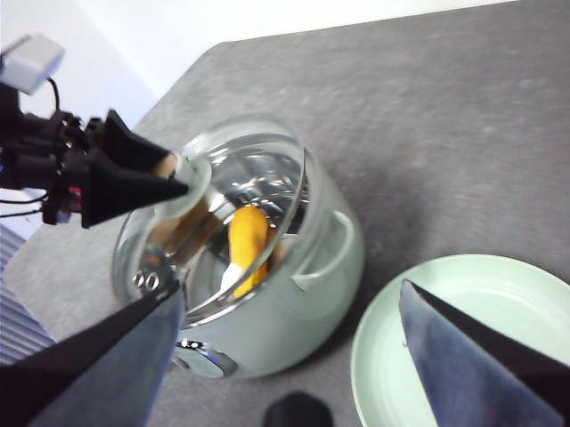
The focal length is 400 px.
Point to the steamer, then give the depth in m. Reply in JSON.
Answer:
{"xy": [312, 294], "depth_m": 0.350}

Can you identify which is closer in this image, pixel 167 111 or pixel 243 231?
pixel 243 231

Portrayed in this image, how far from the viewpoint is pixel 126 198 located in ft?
1.203

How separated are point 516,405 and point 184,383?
451mm

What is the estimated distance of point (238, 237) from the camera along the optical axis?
448mm

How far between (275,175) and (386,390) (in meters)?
0.260

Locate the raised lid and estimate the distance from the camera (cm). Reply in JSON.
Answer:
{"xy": [268, 170], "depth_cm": 48.2}

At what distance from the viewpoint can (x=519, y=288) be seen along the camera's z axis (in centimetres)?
34.8

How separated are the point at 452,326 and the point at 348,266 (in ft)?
0.889

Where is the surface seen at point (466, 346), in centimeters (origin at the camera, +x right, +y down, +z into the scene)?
(4.0, 3.1, 9.2)

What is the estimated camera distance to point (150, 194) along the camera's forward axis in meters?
0.376

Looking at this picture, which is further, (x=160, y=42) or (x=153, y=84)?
(x=153, y=84)

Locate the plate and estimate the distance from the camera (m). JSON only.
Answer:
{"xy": [499, 295], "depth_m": 0.357}

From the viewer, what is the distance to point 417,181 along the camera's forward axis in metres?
0.491

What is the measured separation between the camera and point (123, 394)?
0.302 ft

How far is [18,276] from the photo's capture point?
81.0cm

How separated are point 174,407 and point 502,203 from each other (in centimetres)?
41.9

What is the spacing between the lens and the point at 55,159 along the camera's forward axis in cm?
34.2

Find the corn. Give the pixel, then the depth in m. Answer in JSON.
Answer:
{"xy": [248, 241], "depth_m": 0.442}

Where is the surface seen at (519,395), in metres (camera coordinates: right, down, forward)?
(0.043, 0.034, 0.075)

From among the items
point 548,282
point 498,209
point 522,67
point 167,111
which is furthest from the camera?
point 167,111
